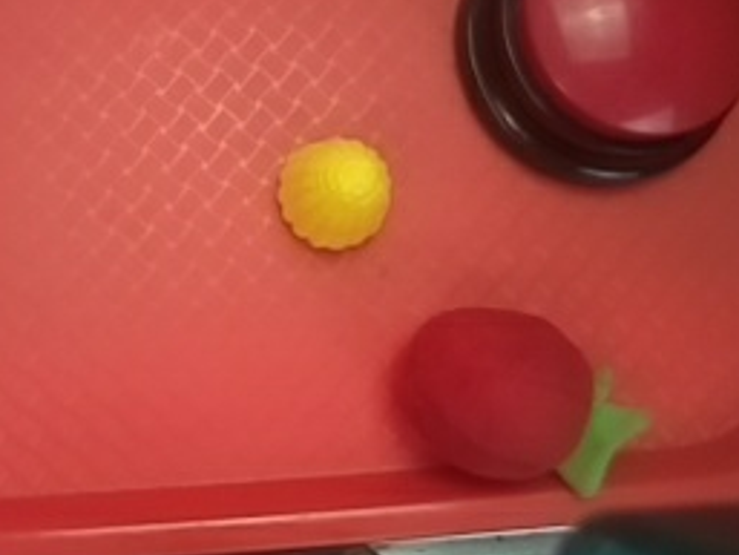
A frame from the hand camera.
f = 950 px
In three-dimensional space, how far apart are the spot at <202, 542> and the red button seen at <636, 18>? about 187 millimeters
Checking: how far is the red button seen at <636, 18> from my camera right now? about 272 millimeters
From where this photo was taken, how far away is the spot at <33, 162>? about 276 millimeters
Give an estimate of the distance between the spot at <424, 38> and the spot at <73, 516>. about 180 millimeters
